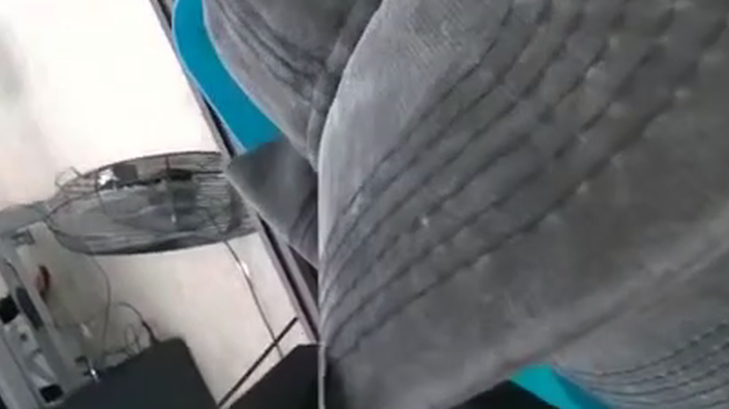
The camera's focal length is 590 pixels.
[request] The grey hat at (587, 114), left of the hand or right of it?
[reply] That's right.
